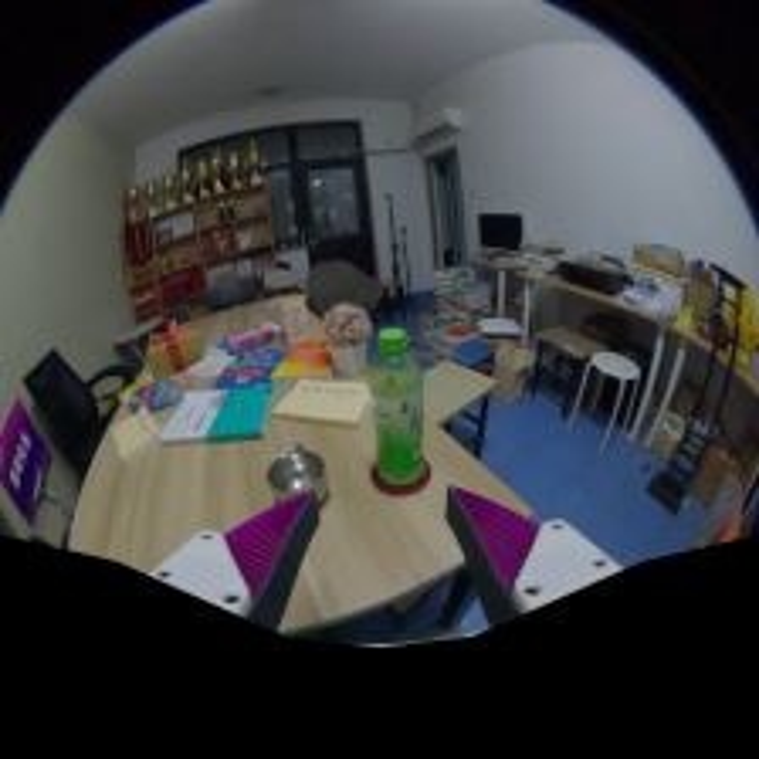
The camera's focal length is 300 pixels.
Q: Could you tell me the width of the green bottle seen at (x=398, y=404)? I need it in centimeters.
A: About 5.3 centimeters
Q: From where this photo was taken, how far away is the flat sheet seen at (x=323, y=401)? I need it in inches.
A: About 23.2 inches
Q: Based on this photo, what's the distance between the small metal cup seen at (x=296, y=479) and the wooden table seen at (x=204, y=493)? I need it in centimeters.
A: About 18.1 centimeters
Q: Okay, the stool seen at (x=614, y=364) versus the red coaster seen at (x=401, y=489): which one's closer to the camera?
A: The red coaster
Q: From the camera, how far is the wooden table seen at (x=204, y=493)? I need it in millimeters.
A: About 390 millimeters
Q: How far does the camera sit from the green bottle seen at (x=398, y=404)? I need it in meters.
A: About 0.322 meters
